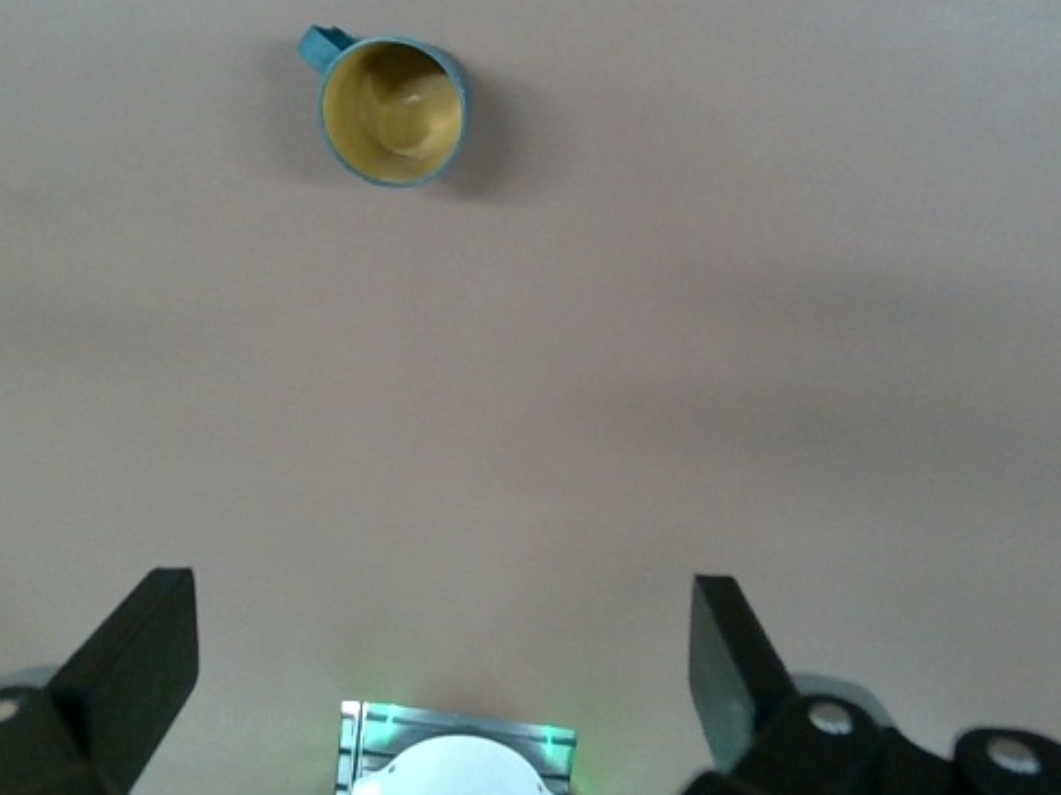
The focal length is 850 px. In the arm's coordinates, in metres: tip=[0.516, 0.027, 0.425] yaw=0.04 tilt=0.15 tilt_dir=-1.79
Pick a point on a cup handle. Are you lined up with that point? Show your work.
Cup handle: at (324, 42)
Spot straight below the gripper: (509, 212)
Error right in the image ≈ -0.101 m
Error up in the image ≈ 0.111 m
Image right, in the arm's axes = (cos(yaw), sin(yaw)) = (cos(0.04), sin(0.04)) = (0.999, 0.040)
Image up, in the arm's axes = (-sin(yaw), cos(yaw)) = (-0.040, 0.999)
Move = error right × image right + error up × image up = -0.101 × (0.999, 0.040) + 0.111 × (-0.040, 0.999) = (-0.105, 0.107) m
Target = tip + move = (0.516, 0.027) + (-0.105, 0.107) = (0.411, 0.134) m
Distance to move = √((-0.105)² + 0.107²) = 0.150 m
Lined up (within 0.02 m)? 0.150 ≥ 0.02, so no
